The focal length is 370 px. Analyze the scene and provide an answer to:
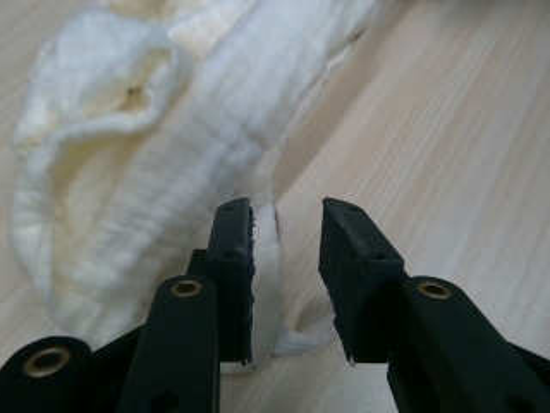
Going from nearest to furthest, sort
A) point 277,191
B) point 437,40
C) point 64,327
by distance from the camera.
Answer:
1. point 64,327
2. point 277,191
3. point 437,40

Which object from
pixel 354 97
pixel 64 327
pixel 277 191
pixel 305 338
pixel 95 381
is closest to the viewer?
pixel 95 381

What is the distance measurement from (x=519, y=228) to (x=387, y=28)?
0.120 m

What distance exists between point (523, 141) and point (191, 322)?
174 millimetres

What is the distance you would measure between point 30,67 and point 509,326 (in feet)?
0.754

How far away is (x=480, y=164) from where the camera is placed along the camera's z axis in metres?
0.165

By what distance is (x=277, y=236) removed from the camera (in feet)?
0.453

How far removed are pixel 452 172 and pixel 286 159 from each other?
71mm

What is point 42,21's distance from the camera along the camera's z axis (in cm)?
18.6

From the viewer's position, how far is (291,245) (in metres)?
0.138

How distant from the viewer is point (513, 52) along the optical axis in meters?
0.200

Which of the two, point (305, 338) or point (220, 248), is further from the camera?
point (305, 338)

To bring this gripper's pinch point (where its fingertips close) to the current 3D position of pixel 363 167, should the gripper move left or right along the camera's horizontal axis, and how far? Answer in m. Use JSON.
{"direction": "right", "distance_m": 0.034}

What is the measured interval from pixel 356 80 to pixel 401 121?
3.0 centimetres

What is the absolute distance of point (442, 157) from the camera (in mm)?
165

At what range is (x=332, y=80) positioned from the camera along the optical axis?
18.1 cm

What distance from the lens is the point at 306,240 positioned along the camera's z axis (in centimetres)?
14.1

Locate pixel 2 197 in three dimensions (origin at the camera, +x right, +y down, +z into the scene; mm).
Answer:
(-107, -4, 140)

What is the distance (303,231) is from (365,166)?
0.042 m

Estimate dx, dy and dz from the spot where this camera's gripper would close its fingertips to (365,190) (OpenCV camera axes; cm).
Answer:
(3.3, -1.4, 4.0)

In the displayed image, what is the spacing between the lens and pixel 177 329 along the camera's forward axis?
6.1 centimetres

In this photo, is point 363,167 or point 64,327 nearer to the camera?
point 64,327

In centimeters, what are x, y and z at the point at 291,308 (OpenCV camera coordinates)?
(0.5, 3.4, 12.6)

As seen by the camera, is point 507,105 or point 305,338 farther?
point 507,105

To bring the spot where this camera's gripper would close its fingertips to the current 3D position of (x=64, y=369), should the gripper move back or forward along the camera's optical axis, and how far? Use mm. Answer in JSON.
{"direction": "back", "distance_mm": 59}

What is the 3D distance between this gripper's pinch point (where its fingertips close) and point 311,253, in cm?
2.9

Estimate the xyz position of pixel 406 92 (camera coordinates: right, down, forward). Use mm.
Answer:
(62, -55, 181)
